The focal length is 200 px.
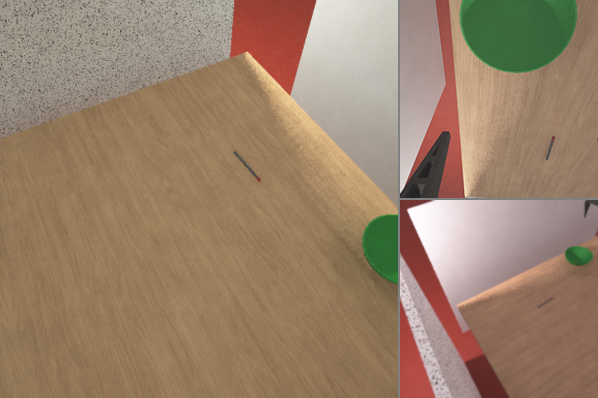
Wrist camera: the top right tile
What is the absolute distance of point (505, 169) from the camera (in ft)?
2.190

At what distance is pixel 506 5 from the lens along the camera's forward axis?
31.1 centimetres

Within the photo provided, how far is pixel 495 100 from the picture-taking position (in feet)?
1.495

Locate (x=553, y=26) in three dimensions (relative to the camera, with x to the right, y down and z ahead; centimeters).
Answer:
(8.5, -11.3, 31.3)

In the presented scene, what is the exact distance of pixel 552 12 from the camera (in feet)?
1.003

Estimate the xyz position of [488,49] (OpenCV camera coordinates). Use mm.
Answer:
(-17, -81, 336)

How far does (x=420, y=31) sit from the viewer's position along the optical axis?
86.0cm

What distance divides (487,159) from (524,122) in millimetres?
207

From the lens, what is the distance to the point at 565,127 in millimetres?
505

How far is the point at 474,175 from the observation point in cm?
70.9

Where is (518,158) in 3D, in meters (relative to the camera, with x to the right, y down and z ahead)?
(0.060, 0.179, 0.615)

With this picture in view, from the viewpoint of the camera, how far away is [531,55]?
13.38 inches

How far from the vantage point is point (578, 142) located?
54.4 cm

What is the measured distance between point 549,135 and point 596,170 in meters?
0.245
